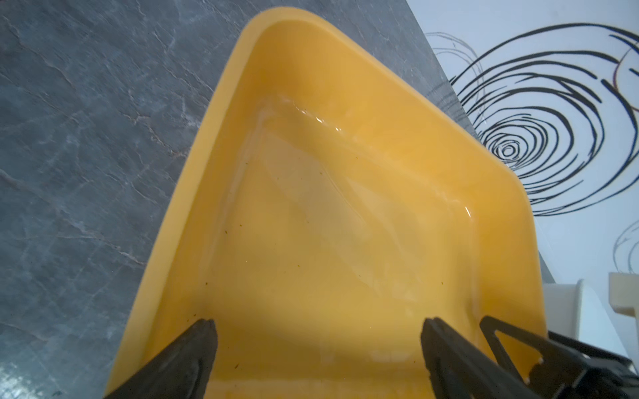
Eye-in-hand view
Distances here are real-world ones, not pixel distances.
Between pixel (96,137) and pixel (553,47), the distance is 21.2 inches.
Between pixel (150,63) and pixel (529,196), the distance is 24.0 inches.
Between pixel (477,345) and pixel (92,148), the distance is 15.7 inches.
